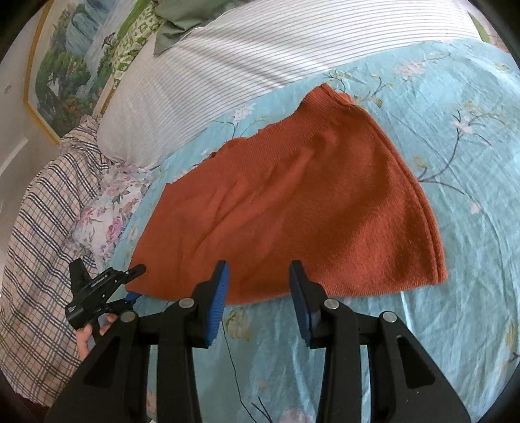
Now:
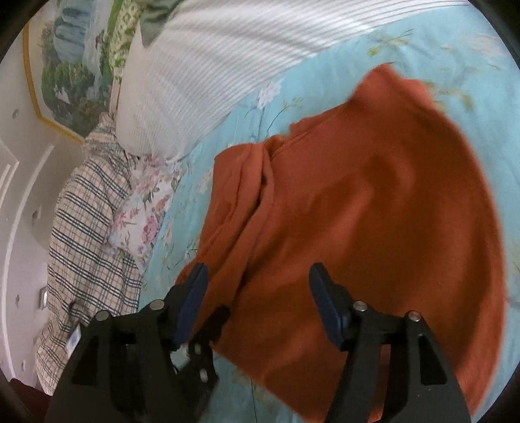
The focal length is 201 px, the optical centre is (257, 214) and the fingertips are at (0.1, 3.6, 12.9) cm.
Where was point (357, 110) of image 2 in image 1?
[305, 111]
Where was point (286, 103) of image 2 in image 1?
[256, 119]
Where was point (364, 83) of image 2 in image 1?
[311, 93]
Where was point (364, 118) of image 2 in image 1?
[309, 115]
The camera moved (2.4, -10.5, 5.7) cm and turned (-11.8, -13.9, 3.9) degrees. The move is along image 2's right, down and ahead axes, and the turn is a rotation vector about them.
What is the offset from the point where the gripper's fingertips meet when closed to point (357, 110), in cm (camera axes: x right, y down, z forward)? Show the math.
Match in image 1: (305, 111)
Lens distortion: noticeable, but triangulation still works here
With the camera's turn undone = (305, 111) rotated by (11.8, 13.9, -3.9) degrees = (363, 31)
Parallax in y = 31 - 110 = -79 px
Pixels from centre = 31 - 214 = -183 px
Depth = (focal length × move down - pixels from centre × move ahead) / parallax = (201 × (-10.5) - (-183) × 5.7) / (-79) = (-2110.5 - (-1043.1)) / (-79) = -1067.4 / (-79) = 13.5 cm
Right of the camera ≈ 8.3 cm
Down from the camera ≈ -8.7 cm
Offset = (right, down, depth) - fingertips = (8.3, -8.7, 13.5) - (0.1, 3.6, 12.9) = (8.2, -12.3, 0.6) cm
Is that point where the fingertips would close? no
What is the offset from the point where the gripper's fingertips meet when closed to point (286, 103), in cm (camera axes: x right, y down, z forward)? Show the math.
Match in image 1: (256, 119)
Lens distortion: noticeable, but triangulation still works here
With the camera's turn undone = (256, 119) rotated by (11.8, 13.9, -3.9) degrees = (300, 57)
Parallax in y = 57 - 103 = -46 px
Pixels from centre = 57 - 214 = -157 px
Depth = (focal length × move down - pixels from centre × move ahead) / parallax = (201 × (-10.5) - (-157) × 5.7) / (-46) = (-2110.5 - (-894.9)) / (-46) = -1215.6 / (-46) = 26.4 cm
Right of the camera ≈ 4.4 cm
Down from the camera ≈ -16.4 cm
Offset = (right, down, depth) - fingertips = (4.4, -16.4, 26.4) - (0.1, 3.6, 12.9) = (4.3, -20.0, 13.5) cm
Is that point where the fingertips would close? no
